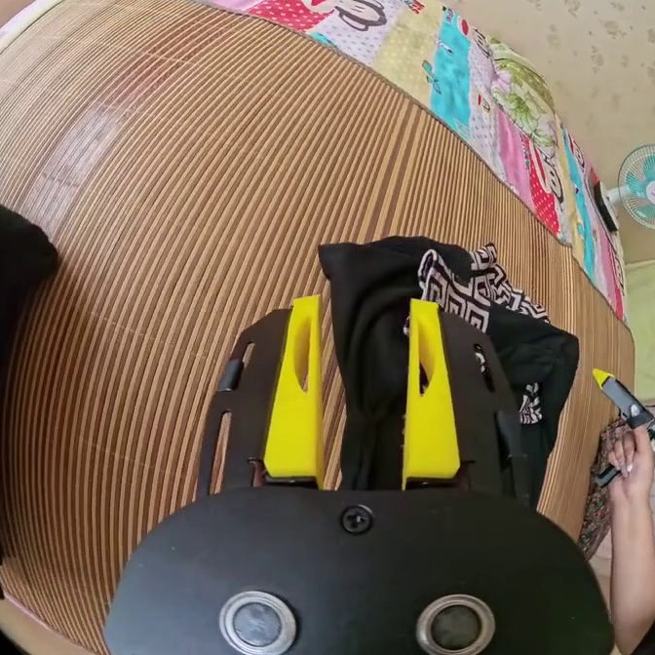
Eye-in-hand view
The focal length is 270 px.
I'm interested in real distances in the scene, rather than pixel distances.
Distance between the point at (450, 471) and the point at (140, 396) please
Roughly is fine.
22 cm
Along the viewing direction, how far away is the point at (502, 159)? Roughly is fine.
41 cm
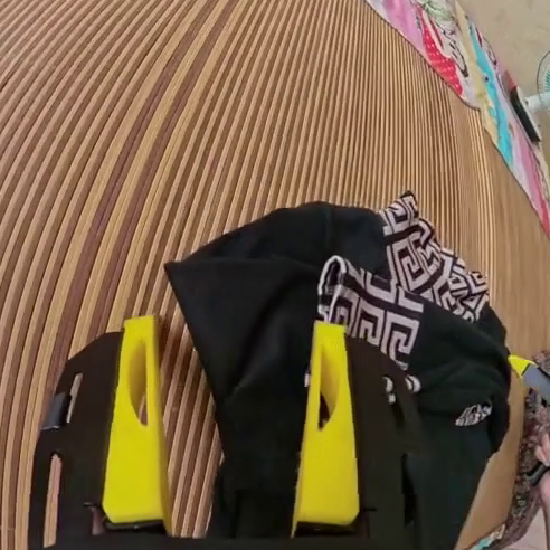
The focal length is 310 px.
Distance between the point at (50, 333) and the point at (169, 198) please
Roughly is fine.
9 cm
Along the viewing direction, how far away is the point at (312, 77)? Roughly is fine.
24 cm
